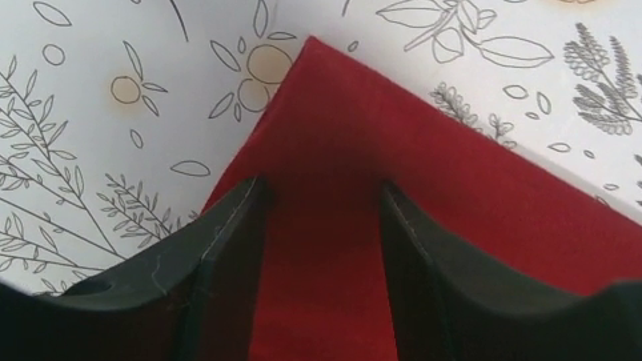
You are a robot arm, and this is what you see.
how far r the fingers from the red fabric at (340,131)
Give it in inches. Answer in JSON.
Answer:
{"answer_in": 0.8}
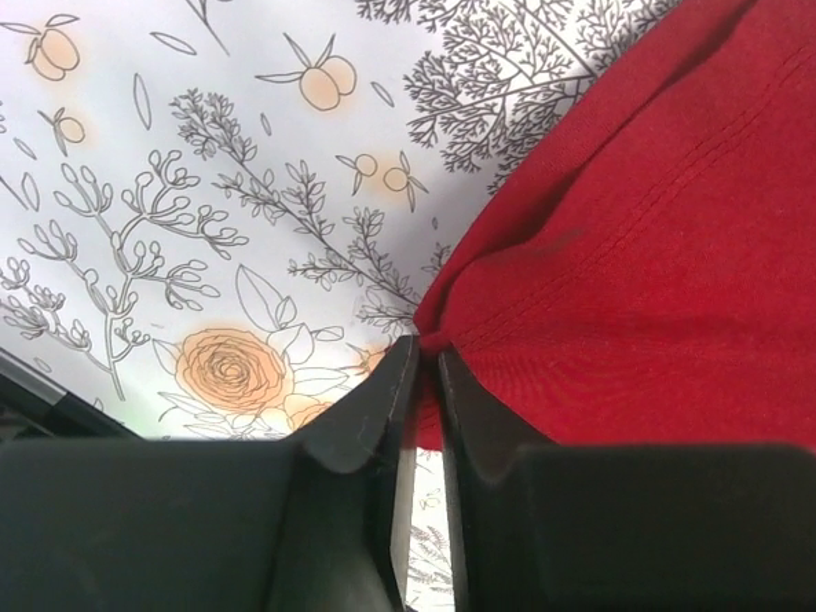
how far r the fingers from the red cloth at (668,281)
Give it in inches. Answer in JSON.
Answer:
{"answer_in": 2.9}
